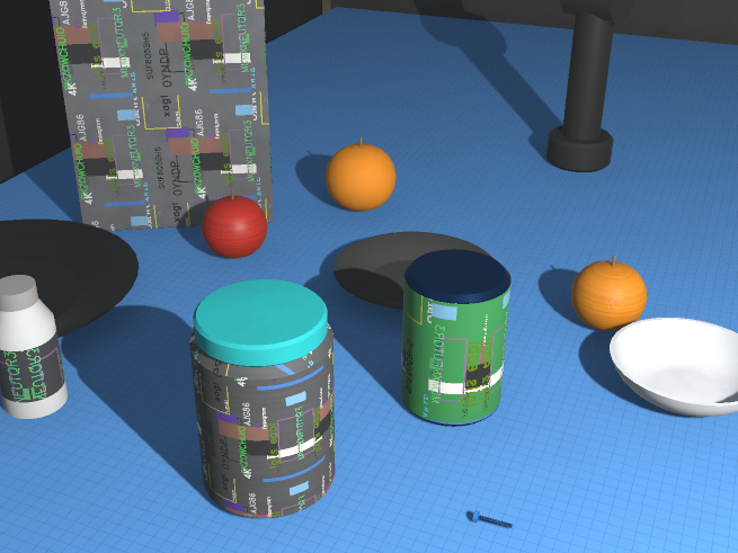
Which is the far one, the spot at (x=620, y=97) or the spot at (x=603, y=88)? the spot at (x=620, y=97)
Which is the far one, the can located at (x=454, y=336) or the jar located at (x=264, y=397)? the can
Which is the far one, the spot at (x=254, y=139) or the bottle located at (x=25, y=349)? the spot at (x=254, y=139)
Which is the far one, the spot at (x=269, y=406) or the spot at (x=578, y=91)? the spot at (x=578, y=91)
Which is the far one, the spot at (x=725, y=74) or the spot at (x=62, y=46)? the spot at (x=725, y=74)
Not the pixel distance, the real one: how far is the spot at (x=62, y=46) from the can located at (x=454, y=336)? 480 millimeters
